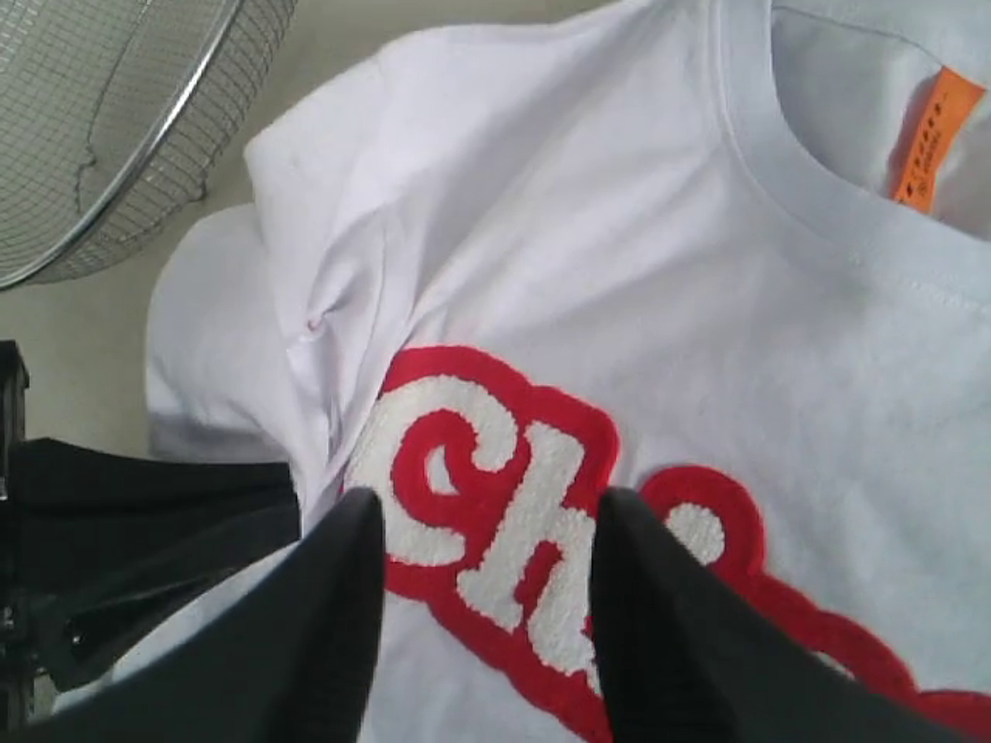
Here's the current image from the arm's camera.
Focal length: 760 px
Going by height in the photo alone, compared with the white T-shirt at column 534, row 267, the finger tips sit lower.
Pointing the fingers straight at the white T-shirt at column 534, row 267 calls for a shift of 0.7 inches right and 0.1 inches up.
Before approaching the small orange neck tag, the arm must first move 5.4 inches right and 2.3 inches up.
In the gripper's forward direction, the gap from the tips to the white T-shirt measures 6.2 inches.
